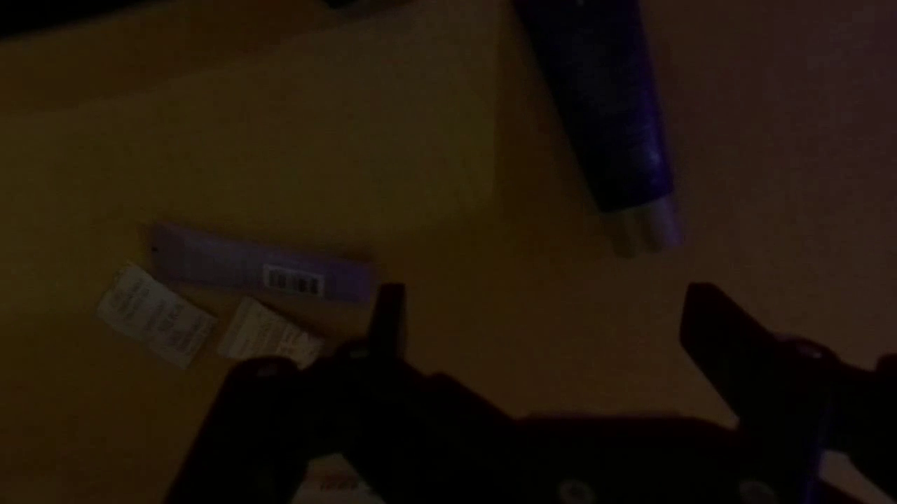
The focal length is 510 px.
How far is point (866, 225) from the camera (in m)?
0.238
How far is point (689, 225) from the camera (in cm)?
23.8
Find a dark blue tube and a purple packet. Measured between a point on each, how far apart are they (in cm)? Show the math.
Dark blue tube: pixel (603, 105), depth ≈ 20.1 cm
Purple packet: pixel (260, 264), depth ≈ 22.8 cm
Gap in the image plane ≈ 15.8 cm
Depth gap = 22.8 − 20.1 = 2.7 cm
Distance = √(gap in the image plane² + depth gap²) = √(15.8² + 2.7²) = 16.0 cm
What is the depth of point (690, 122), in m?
0.225
